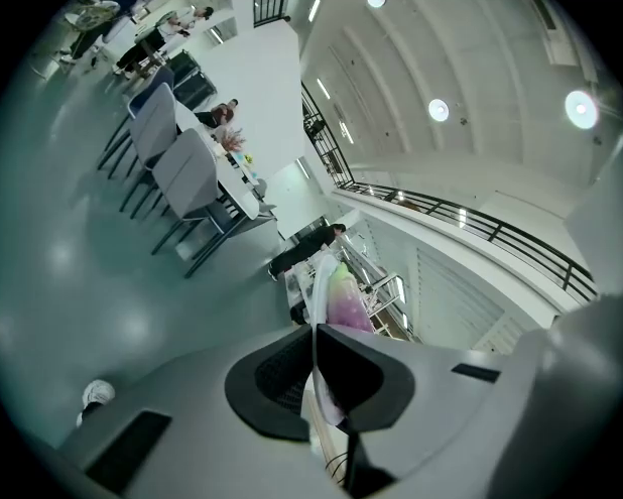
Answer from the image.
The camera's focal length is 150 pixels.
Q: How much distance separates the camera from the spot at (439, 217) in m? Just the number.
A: 2.53
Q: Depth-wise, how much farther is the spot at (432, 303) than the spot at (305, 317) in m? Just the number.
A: 0.46
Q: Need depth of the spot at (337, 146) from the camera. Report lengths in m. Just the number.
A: 5.07
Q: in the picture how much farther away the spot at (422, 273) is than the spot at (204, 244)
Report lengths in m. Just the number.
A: 1.46
